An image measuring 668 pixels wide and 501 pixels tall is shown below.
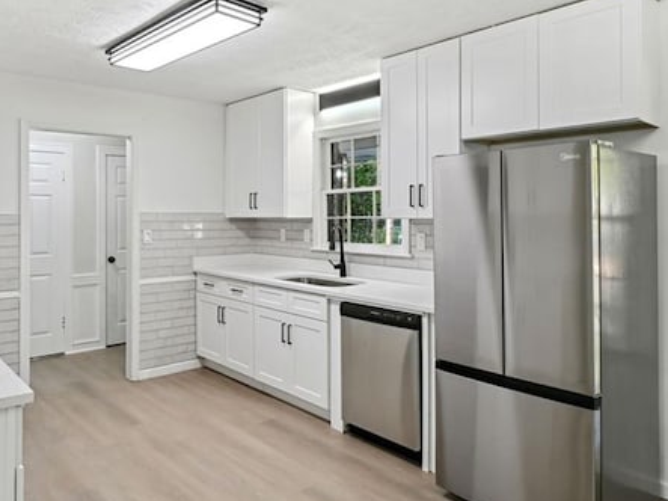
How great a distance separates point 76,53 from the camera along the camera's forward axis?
3.46 metres

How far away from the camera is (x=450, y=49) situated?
10.6 ft

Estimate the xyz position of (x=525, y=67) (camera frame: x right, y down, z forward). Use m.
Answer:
(0.99, -0.95, 2.90)

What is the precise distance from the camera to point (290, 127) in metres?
4.51

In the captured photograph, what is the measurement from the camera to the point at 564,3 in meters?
2.74

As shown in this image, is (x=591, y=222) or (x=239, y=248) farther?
(x=239, y=248)

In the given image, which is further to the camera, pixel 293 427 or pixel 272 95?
pixel 272 95

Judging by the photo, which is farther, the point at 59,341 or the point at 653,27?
the point at 59,341

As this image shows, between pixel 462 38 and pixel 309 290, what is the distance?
6.01ft

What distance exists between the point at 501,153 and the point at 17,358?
3.61 m

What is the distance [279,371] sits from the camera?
160 inches

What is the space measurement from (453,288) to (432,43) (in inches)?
61.3

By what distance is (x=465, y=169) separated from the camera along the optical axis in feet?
8.68

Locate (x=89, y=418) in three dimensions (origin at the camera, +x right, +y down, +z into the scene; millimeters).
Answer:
(-1701, 1168, 3802)

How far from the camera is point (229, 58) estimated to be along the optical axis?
3.61m

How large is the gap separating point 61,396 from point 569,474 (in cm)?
366

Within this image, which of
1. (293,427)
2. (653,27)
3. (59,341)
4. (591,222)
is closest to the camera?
(591,222)

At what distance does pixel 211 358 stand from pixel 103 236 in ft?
6.66

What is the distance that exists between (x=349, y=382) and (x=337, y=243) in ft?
4.70

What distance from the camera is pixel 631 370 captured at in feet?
8.29

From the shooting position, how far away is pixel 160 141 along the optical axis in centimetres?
476

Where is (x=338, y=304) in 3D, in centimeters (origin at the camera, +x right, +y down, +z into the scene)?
(3, 35, 359)

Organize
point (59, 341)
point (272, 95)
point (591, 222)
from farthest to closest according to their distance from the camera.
point (59, 341) → point (272, 95) → point (591, 222)
